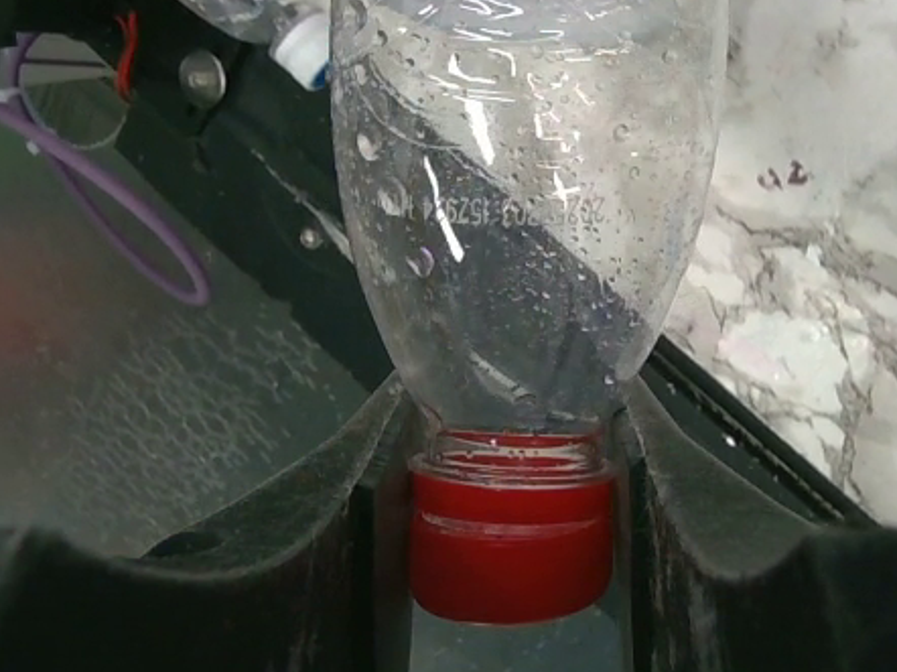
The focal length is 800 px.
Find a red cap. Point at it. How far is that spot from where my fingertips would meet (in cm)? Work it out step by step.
Where the fingertips would meet: pixel (527, 384), depth ≈ 14.9 cm
Red cap: pixel (504, 557), depth ≈ 10.9 cm
Forward = object depth - fingertip depth = 10.9 - 14.9 = -4.0 cm
Right of the fingertips ≈ -0.2 cm
Down from the fingertips ≈ 1.8 cm
Distance = √(forward² + right² + down²) = √((-4.0)² + (-0.2)² + 1.8²) = 4.4 cm
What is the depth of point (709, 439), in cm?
36.9
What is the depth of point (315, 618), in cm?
7.1
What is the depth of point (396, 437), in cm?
10.8
